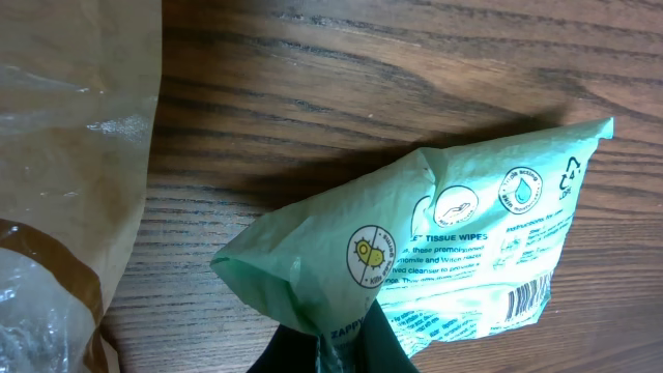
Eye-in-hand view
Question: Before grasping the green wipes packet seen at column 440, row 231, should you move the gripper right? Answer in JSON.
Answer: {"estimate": true}

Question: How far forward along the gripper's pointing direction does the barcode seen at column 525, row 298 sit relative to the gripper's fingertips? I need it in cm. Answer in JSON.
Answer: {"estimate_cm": 1.3}

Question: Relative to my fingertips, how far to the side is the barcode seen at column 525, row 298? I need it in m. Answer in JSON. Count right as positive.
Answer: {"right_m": 0.065}

